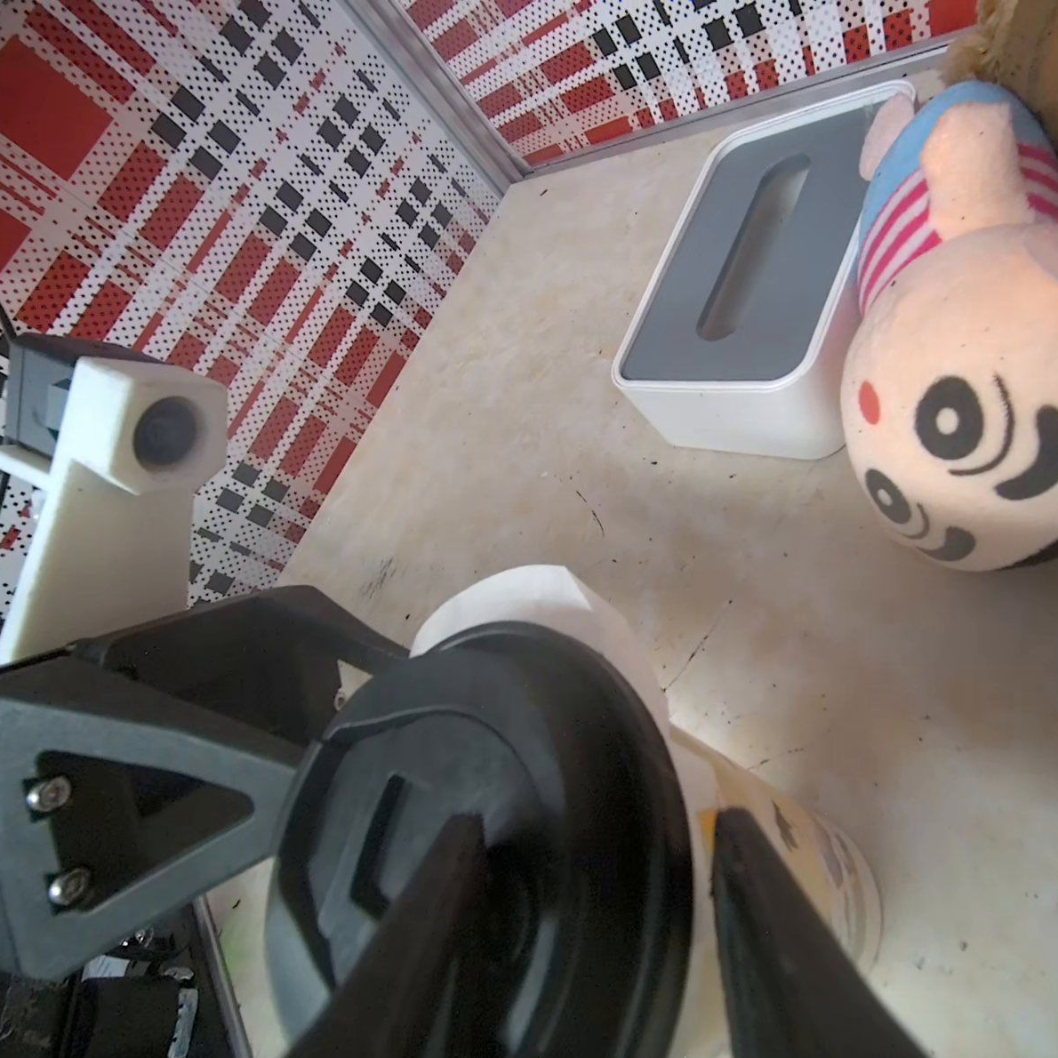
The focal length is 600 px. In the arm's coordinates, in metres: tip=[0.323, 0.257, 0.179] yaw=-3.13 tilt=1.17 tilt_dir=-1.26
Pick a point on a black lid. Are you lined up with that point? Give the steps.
Black lid: at (508, 731)
Going straight down, the gripper lands at: (597, 865)
Error right in the image ≈ -0.011 m
Error up in the image ≈ 0.018 m
Image right, in the arm's axes = (cos(yaw), sin(yaw)) = (cos(-3.13), sin(-3.13)) = (-1.000, -0.012)
Image up, in the arm's axes = (-sin(yaw), cos(yaw)) = (0.012, -1.000)
Move = error right · image right + error up · image up = -0.011 · (-1.000, -0.012) + 0.018 · (0.012, -1.000) = (0.011, -0.018) m
Goal = tip + move = (0.323, 0.257) + (0.011, -0.018) = (0.334, 0.239) m
Distance to move = √(0.011² + (-0.018)²) = 0.021 m
Lined up (within 0.02 m)? 0.021 ≥ 0.02, so no
